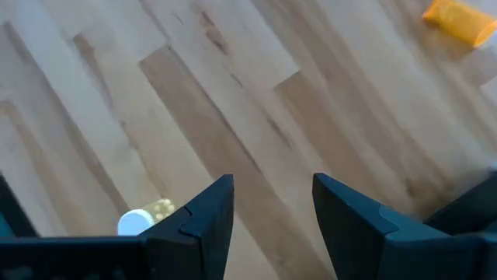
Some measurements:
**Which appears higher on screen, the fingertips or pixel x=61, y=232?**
the fingertips

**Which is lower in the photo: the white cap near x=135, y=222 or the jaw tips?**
the white cap near x=135, y=222

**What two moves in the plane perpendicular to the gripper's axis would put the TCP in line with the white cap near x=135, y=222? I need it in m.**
0.10 m left, 0.07 m down

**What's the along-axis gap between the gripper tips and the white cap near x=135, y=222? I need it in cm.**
6 cm

